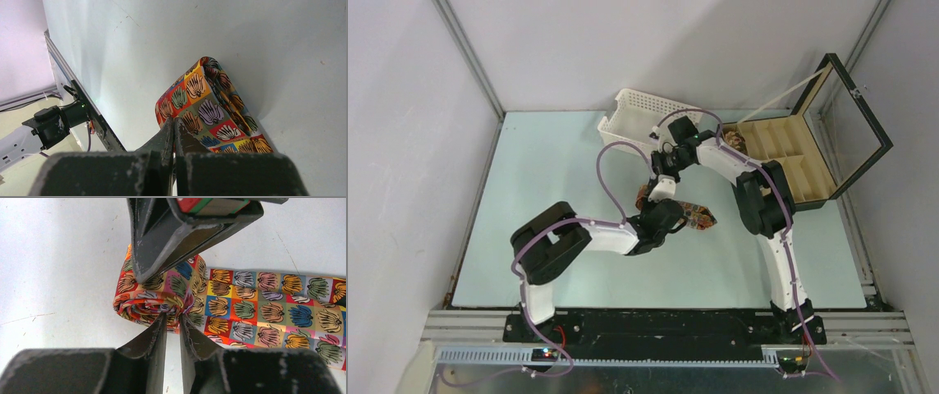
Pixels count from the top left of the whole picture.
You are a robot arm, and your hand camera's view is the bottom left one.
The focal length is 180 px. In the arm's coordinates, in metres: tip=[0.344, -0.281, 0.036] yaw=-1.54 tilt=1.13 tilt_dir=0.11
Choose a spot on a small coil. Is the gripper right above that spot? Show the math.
Small coil: at (147, 298)
Going straight down, the gripper lands at: (173, 318)
Gap right in the image ≈ -0.012 m
Gap up in the image ≈ 0.009 m
Image right, in the arm's axes = (cos(yaw), sin(yaw)) = (cos(-1.54), sin(-1.54)) = (0.031, -1.000)
Image up, in the arm's axes = (-sin(yaw), cos(yaw)) = (1.000, 0.031)
Move = gap right × image right + gap up × image up = -0.012 × (0.031, -1.000) + 0.009 × (1.000, 0.031) = (0.009, 0.012) m
Goal = tip + move = (0.344, -0.281) + (0.009, 0.012) = (0.353, -0.269) m
Length of the move = √(0.009² + 0.012²) = 0.015 m
Lined up (within 0.02 m)? 0.015 < 0.02, so yes
